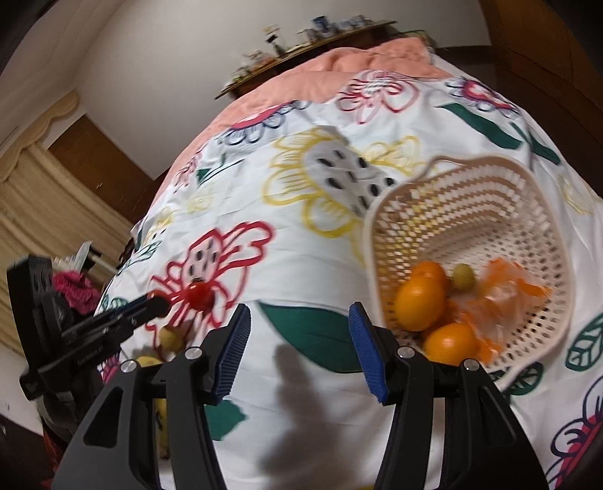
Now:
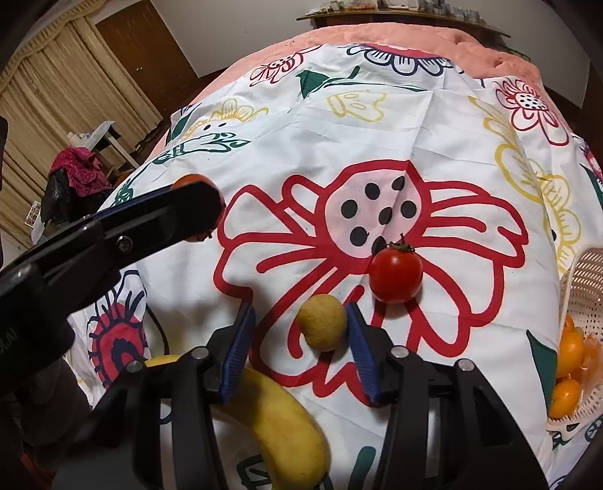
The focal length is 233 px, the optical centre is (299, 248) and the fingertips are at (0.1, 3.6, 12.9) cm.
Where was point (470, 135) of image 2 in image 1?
[253, 182]
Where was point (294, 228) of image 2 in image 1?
[172, 289]
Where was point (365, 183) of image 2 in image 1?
[196, 252]
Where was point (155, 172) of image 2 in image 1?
[115, 282]
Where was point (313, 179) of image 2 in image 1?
[178, 260]
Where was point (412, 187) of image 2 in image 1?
[215, 243]
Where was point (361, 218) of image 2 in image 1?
[195, 272]
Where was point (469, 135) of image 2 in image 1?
[253, 183]
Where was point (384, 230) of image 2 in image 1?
[204, 274]
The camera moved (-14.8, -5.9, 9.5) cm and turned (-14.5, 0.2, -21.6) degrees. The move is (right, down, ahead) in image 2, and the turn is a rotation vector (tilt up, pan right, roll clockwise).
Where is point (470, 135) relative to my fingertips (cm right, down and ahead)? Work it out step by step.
Match in image 1: (253, 182)
Lens distortion: too large to triangulate
Estimated depth: about 13.3 cm
Right of the camera: about 13.8 cm
Down from the camera: about -9.2 cm
From the fingertips = (right, down, depth) - fingertips = (13.8, -9.2, 13.3) - (0.1, 3.6, 12.9) = (13.7, -12.8, 0.4) cm
Between the fingers? no
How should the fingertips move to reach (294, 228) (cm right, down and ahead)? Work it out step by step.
Match in image 1: (172, 289)
Lens distortion: too large to triangulate
Estimated depth: about 14.9 cm
Right of the camera = (x - centre x) * depth / focal length = (294 - 299) * 14.9 / 233 = -0.3 cm
Down from the camera = (y - centre y) * depth / focal length = (228 - 248) * 14.9 / 233 = -1.3 cm
From the fingertips = (right, down, depth) - fingertips = (-0.3, -1.3, 14.9) - (0.1, 3.6, 12.9) = (-0.4, -4.9, 2.0) cm
Between the fingers? no
